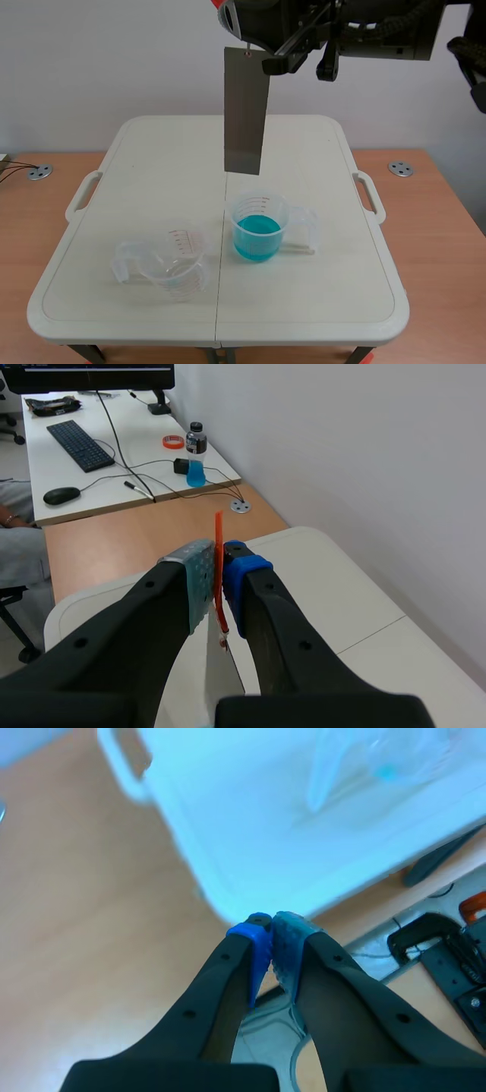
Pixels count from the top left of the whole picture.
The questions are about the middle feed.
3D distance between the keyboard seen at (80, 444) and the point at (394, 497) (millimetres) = 1130
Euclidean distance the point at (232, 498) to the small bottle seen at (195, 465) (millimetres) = 169
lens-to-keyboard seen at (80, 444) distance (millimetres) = 1143
